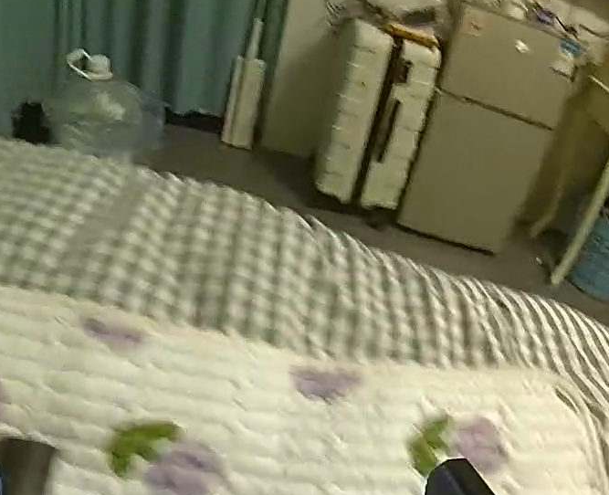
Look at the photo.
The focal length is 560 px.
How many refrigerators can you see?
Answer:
You can see one refrigerator.
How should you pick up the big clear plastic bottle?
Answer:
By the handle at its top
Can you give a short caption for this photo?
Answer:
Bedroom with checked bedding, suitcase and fridge
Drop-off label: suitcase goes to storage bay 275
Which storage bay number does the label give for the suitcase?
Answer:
The label gives storage bay 275.
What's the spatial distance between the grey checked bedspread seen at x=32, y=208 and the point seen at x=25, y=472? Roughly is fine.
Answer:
About 0.2 m, straight-line.
